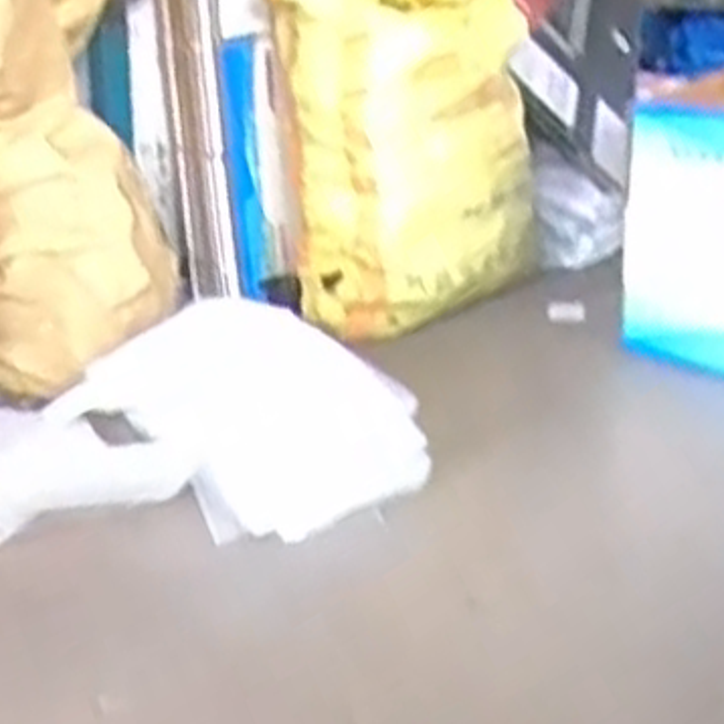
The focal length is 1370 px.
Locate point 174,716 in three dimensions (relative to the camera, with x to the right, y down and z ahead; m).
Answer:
(-0.170, 0.319, 1.272)

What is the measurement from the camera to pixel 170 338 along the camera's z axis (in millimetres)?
1724

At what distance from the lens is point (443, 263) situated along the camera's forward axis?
207.7cm

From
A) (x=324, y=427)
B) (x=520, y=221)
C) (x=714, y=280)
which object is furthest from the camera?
(x=520, y=221)

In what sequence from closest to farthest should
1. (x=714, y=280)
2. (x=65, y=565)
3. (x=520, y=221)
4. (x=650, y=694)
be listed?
1. (x=650, y=694)
2. (x=65, y=565)
3. (x=714, y=280)
4. (x=520, y=221)

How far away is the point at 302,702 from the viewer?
129.8 centimetres

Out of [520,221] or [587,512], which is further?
[520,221]

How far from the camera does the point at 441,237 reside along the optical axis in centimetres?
206.4

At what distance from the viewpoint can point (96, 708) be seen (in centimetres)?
127.5

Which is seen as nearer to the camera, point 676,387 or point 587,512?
point 587,512

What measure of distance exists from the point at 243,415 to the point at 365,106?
0.567 meters

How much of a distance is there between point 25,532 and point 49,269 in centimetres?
45.4

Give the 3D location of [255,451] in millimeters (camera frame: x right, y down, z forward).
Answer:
(-124, 104, 1613)

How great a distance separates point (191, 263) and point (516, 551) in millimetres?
943

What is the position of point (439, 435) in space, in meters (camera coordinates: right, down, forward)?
(0.093, 0.087, 1.667)

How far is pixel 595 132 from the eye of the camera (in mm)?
2550

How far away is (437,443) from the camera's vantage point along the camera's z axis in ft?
5.409

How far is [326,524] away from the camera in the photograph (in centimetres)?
157.3

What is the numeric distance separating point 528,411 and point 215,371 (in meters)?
0.408

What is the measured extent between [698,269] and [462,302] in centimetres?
40.4

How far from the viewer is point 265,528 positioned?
5.087 ft

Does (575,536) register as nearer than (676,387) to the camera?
Yes

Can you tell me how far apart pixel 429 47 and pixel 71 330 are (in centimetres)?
64.5
